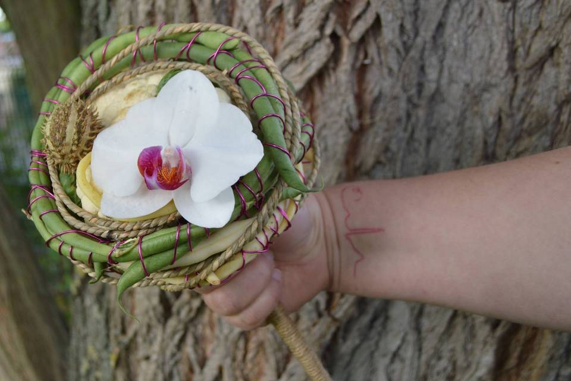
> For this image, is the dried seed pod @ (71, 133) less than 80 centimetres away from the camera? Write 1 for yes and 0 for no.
1
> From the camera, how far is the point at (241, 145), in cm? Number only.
35.8
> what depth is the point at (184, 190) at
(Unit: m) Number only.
0.364
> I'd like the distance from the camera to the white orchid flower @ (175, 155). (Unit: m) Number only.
0.357
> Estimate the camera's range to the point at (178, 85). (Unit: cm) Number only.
37.1
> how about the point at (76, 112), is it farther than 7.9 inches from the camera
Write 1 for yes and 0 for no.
1
